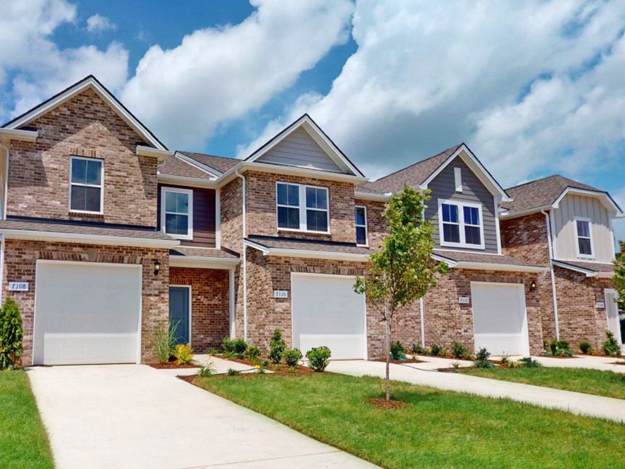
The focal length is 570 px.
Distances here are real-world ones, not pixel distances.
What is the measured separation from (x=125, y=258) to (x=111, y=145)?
13.0ft

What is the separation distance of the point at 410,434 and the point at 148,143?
1368 cm

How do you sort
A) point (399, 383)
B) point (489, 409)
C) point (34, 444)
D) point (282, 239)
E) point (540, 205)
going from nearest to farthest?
point (34, 444), point (489, 409), point (399, 383), point (282, 239), point (540, 205)

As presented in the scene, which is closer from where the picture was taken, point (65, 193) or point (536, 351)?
point (65, 193)

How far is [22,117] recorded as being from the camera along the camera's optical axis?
16.9m

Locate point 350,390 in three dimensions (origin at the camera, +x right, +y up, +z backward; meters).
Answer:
(0.78, -3.18, -11.67)

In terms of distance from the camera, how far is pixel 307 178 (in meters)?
20.6

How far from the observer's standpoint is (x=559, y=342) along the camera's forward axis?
73.7ft

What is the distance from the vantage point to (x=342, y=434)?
26.9ft

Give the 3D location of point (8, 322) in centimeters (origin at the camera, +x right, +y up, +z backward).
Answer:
(-746, -215, -1427)

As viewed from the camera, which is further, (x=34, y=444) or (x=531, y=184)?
(x=531, y=184)

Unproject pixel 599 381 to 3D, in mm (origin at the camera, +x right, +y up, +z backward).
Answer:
(7227, -3714, -14273)

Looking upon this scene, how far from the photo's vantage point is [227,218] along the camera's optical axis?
20851 mm

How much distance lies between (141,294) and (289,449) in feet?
33.8

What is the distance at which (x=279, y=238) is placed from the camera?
778 inches

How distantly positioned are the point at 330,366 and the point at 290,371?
2318 mm

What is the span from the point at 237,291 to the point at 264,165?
4.40 meters

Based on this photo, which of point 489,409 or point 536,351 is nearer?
point 489,409

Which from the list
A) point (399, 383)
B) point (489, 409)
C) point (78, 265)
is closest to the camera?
point (489, 409)

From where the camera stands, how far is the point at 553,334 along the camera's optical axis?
24631 millimetres

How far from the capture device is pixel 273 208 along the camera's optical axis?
1982 cm

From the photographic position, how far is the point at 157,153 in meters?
18.6

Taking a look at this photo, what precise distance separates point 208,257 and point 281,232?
2638 millimetres
